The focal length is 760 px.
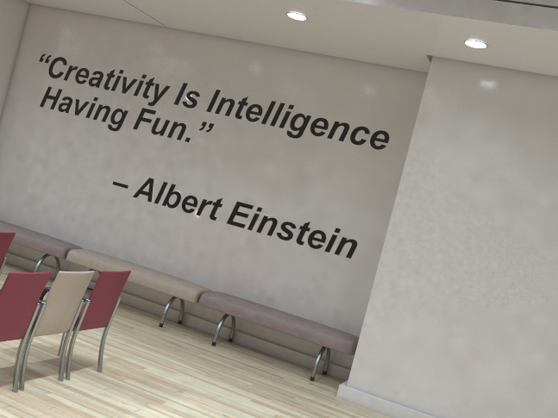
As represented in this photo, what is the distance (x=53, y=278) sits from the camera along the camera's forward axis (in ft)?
32.3

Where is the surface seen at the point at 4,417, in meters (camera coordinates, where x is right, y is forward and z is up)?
(-1.74, 4.77, -1.32)

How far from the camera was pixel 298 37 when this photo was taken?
824cm

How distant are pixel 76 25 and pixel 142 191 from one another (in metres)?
2.51

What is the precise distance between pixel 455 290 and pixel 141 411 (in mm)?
3321

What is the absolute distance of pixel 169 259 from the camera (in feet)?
30.8

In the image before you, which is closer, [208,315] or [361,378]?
[361,378]

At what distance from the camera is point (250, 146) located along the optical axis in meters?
9.13

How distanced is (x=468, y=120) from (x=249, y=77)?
112 inches

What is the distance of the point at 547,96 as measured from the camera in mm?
7280

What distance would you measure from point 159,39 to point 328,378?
4.66 meters

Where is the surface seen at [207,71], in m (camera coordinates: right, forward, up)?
(-0.88, 9.38, 1.69)

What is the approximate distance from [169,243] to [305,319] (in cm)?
204

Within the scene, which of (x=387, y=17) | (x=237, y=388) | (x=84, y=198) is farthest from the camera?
(x=84, y=198)

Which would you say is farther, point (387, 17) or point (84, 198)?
point (84, 198)

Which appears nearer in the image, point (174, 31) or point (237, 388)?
point (237, 388)

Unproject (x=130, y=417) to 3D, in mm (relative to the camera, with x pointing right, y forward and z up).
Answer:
(-1057, 5425, -1486)

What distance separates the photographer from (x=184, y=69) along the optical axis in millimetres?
9487

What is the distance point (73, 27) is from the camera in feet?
33.1

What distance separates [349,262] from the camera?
8647 millimetres

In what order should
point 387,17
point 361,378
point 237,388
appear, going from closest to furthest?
point 387,17, point 237,388, point 361,378

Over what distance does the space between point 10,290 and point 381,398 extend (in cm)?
406

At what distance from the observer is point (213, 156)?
9.28 meters
